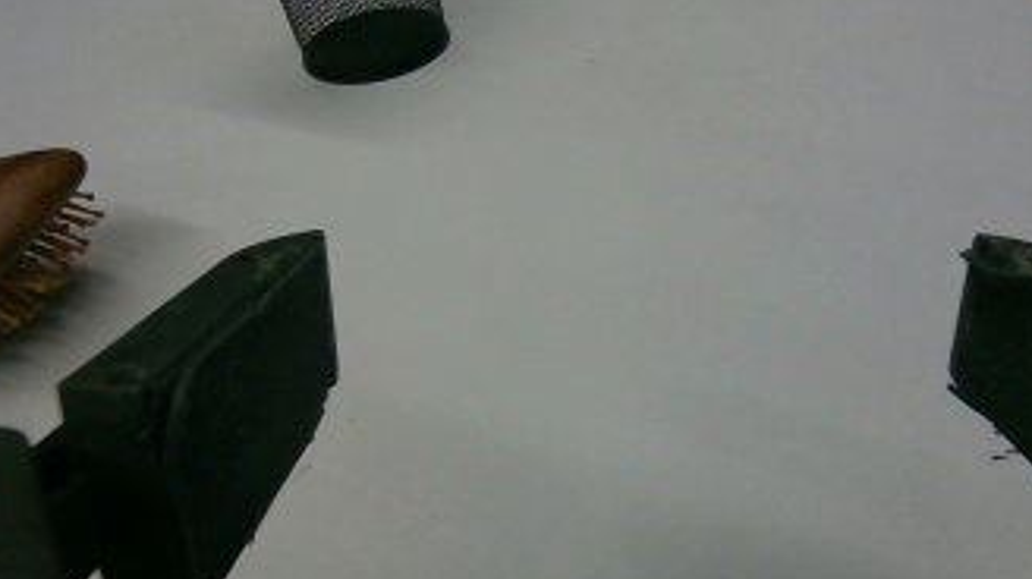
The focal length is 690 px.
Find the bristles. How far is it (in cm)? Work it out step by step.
Pixel: (7, 278)
Endpoints: (0, 278), (33, 316)
Apparent size = sqrt((33 - 0)**2 + (316 - 278)**2) = 50 px
True size ~ 1.6 cm
Distance = focal length * true size / apparent size = 690 * 1.6 / 50 = 22.1 cm
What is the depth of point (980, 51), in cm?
33.0
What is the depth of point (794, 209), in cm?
25.6
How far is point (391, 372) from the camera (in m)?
0.214
